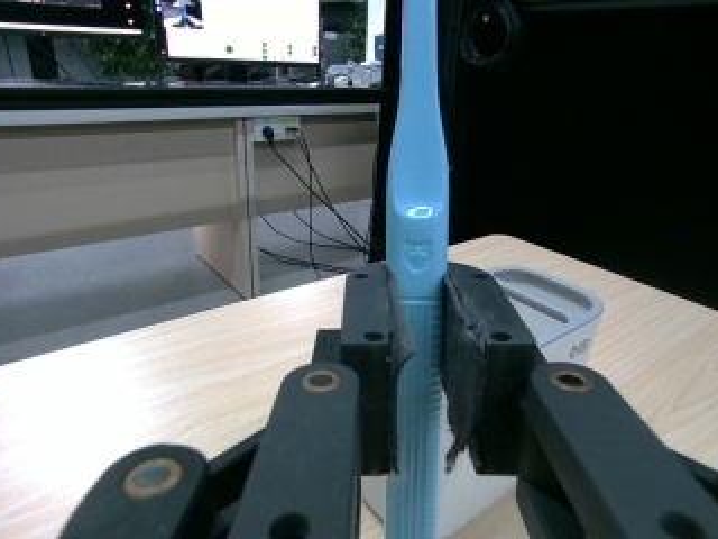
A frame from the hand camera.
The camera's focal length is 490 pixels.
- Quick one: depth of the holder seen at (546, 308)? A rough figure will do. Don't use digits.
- Two hundred eighty millimetres.
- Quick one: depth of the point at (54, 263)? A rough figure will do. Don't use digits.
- Two thousand two hundred seven millimetres.
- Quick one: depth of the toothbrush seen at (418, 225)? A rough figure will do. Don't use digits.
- Ninety-six millimetres.
